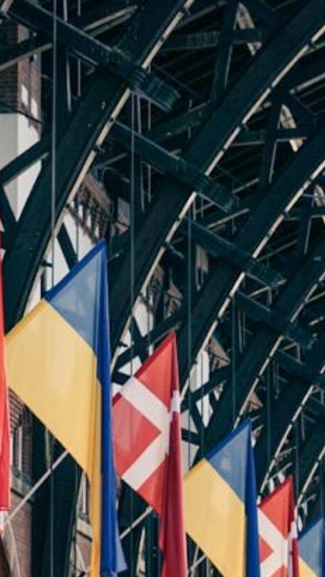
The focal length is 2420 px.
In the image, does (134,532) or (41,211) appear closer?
(41,211)

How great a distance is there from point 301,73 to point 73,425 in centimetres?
1434

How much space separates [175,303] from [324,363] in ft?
10.8

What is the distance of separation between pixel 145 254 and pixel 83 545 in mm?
6029

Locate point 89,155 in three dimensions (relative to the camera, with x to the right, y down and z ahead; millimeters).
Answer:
(-824, -1497, 27278)

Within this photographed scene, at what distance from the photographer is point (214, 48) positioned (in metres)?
34.6

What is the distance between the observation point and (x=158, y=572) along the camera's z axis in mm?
38134

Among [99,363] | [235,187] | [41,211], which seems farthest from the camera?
[235,187]

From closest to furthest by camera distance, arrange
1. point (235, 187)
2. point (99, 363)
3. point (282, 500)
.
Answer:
point (99, 363) < point (282, 500) < point (235, 187)

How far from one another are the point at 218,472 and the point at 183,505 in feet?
7.11

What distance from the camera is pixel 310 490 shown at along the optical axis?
5262cm

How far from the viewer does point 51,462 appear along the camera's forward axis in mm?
31199

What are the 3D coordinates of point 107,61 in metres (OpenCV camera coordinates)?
(-0.62, -2.55, 27.16)

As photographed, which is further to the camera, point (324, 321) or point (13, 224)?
point (324, 321)

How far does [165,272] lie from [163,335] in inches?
119

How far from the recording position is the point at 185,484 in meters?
28.8

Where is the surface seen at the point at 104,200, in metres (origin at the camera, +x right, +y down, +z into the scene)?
(-0.87, -1.33, 36.54)

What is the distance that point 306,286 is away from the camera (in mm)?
39740

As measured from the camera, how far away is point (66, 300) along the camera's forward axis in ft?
73.0

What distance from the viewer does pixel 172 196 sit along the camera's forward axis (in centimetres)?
3154

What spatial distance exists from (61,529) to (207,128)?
5.49m

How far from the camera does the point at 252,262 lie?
3565cm

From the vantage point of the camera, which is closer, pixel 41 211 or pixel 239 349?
pixel 41 211
